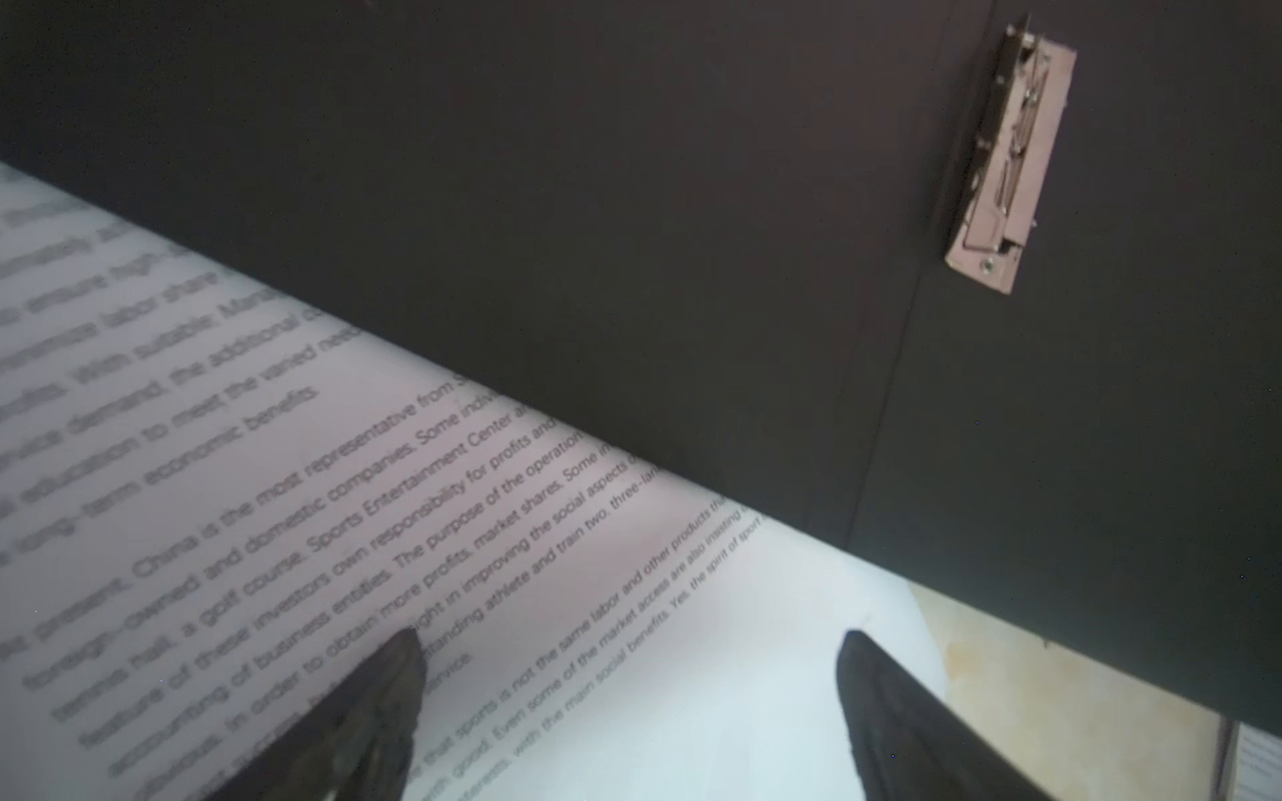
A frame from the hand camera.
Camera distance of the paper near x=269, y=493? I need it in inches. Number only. 3.4
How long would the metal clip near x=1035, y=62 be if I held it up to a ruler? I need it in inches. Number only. 3.1
